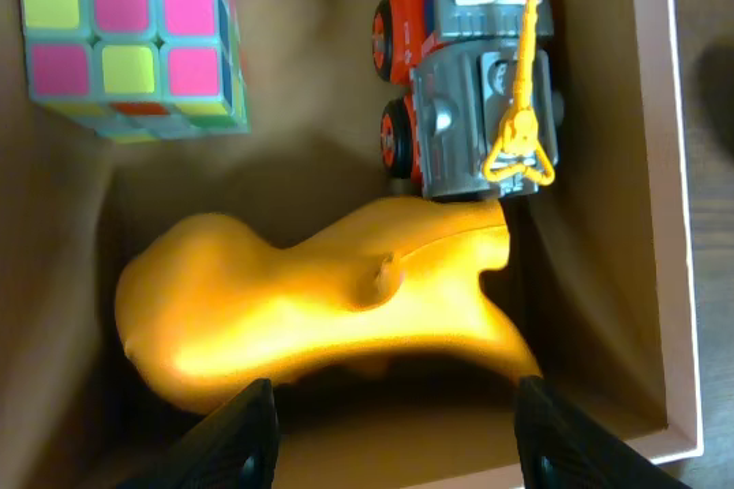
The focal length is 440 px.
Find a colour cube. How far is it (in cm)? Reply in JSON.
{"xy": [134, 59], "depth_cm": 13.6}
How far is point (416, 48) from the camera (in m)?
0.162
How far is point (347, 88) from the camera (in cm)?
20.8
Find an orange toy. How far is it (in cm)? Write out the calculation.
Pixel: (240, 310)
Endpoints: (118, 323), (479, 285)
Apparent span = √((479 - 118)² + (323 - 285)²) = 363 px
Real span ≈ 12.3 cm
Distance = focal length · real span / apparent span = 440 · 12.3 / 363 = 14.9 cm
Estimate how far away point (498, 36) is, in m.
0.149
